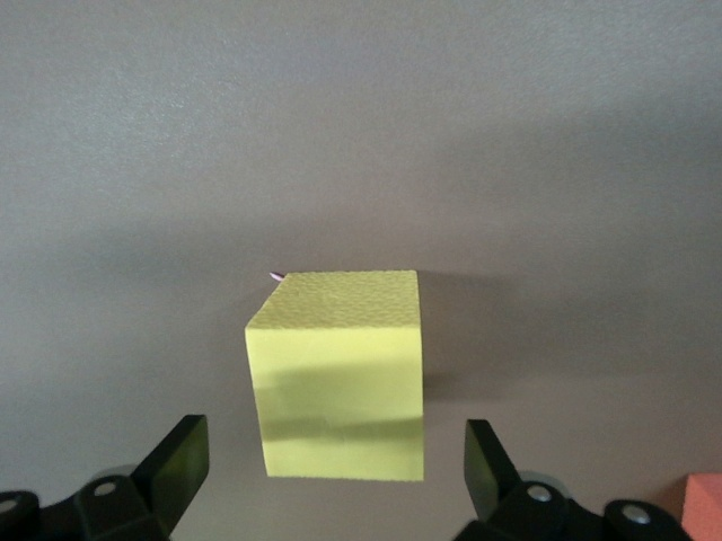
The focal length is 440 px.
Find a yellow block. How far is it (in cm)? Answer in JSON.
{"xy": [340, 379], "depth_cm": 14.6}
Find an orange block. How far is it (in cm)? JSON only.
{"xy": [702, 508], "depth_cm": 20.8}
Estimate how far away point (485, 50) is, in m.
0.17
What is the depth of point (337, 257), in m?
0.20
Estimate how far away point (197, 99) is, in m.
0.18
